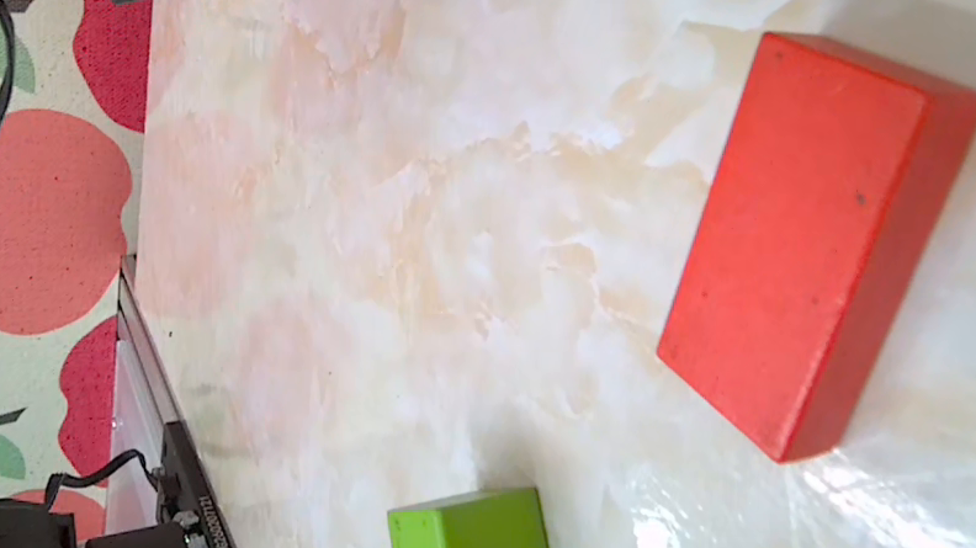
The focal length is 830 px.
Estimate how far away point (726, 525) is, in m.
0.16
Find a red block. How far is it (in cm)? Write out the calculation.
Position in the image: (852, 131)
Edges: (744, 434), (879, 58)
Apparent size = √((879 - 744)² + (434 - 58)²) = 400 px
Real size ≈ 6.0 cm
Distance = focal length × real size / apparent size = 830 × 6.0 / 400 = 12.4 cm
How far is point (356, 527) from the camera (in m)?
0.30
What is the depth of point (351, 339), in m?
0.30
